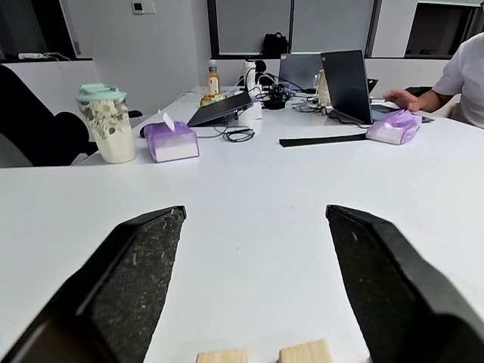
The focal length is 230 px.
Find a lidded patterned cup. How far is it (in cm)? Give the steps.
Pixel: (106, 124)
Edge pixels: (98, 83), (112, 163)
Apparent span = √((112 - 98)² + (163 - 83)²) = 81 px
Real span ≈ 15.9 cm
Distance = focal length · real span / apparent span = 230 · 15.9 / 81 = 45.1 cm
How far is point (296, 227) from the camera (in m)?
0.314
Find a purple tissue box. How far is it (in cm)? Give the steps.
Pixel: (172, 142)
Edge pixels: (146, 141), (195, 133)
Apparent span = √((195 - 146)² + (141 - 133)²) = 50 px
Real span ≈ 10.4 cm
Distance = focal length · real span / apparent span = 230 · 10.4 / 50 = 47.8 cm
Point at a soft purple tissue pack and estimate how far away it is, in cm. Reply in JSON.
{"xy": [393, 126], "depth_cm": 61.6}
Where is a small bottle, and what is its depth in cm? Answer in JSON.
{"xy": [214, 79], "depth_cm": 115.1}
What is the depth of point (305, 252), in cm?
27.3
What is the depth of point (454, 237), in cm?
29.8
